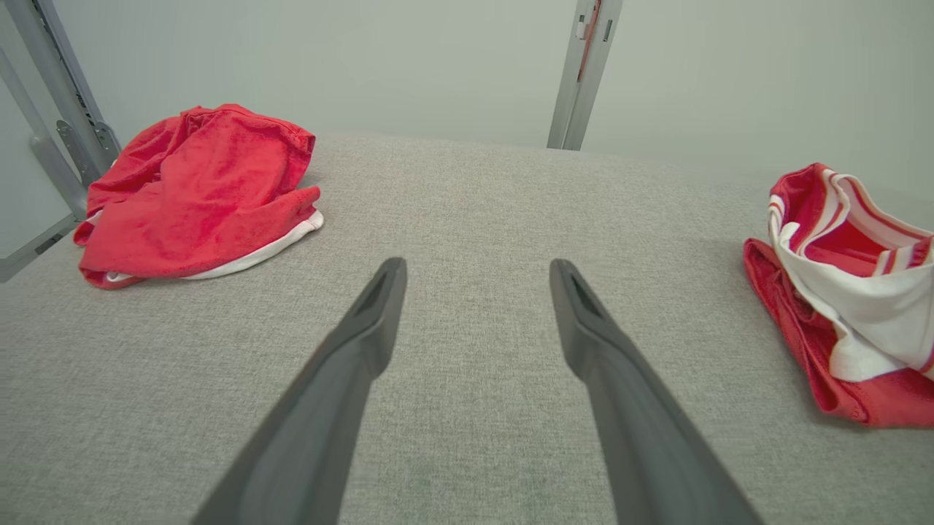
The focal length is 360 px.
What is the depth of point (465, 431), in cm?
17.4
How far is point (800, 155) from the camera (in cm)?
77.1
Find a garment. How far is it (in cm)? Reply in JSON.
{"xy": [199, 208], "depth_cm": 24.2}
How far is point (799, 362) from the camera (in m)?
0.209
